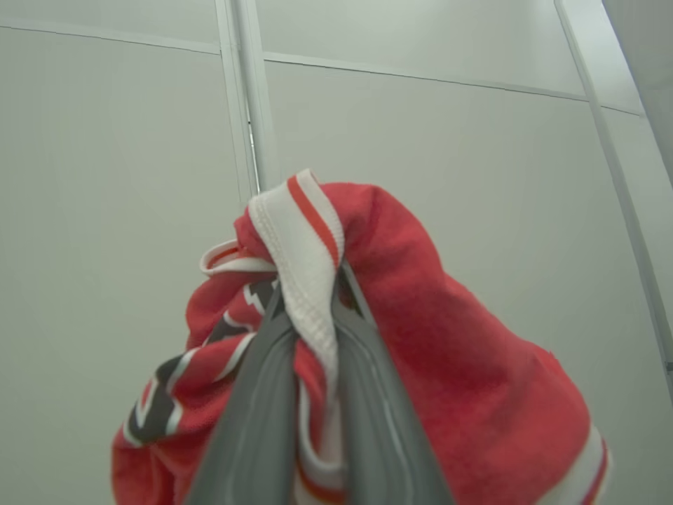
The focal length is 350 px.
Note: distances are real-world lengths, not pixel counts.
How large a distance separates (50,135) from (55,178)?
0.065m

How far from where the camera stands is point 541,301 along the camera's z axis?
0.733 m

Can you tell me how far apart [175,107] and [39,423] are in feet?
1.508

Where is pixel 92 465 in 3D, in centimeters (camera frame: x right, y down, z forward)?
(-27.9, 24.5, 37.5)

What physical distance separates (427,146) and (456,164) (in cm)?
7.5

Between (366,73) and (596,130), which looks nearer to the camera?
(366,73)

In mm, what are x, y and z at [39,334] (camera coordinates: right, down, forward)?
(-349, 97, 381)

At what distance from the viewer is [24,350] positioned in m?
0.371

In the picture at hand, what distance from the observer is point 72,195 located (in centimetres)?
43.1

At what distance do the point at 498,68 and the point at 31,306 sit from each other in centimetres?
103.1

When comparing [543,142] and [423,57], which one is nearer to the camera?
[423,57]

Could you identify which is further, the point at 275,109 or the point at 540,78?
the point at 540,78

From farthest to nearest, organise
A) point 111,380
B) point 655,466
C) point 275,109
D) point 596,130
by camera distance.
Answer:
point 596,130, point 655,466, point 275,109, point 111,380

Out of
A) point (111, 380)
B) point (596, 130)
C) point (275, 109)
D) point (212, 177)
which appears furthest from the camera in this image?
point (596, 130)

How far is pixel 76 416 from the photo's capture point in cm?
37.8

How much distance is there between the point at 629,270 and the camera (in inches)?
34.02

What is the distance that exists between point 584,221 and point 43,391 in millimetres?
1082

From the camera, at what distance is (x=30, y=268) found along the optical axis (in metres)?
0.392

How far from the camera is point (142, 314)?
43.4cm

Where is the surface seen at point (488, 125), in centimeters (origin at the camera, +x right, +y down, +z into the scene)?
(34.6, -28.9, 77.7)

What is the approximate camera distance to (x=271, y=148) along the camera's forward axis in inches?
22.55

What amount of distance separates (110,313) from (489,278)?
64.9cm

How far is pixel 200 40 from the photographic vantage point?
1.864 feet
